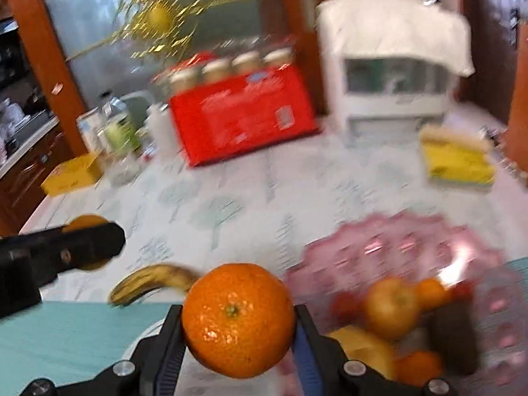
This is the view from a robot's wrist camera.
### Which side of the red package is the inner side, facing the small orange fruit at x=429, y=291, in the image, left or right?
Right

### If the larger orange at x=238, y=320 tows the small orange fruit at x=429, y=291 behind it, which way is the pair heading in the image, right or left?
Left

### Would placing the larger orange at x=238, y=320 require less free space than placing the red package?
Yes

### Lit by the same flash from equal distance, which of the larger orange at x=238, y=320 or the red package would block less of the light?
The larger orange

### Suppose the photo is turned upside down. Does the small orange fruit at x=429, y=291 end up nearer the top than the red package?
Yes

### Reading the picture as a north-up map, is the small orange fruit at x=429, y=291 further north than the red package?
No

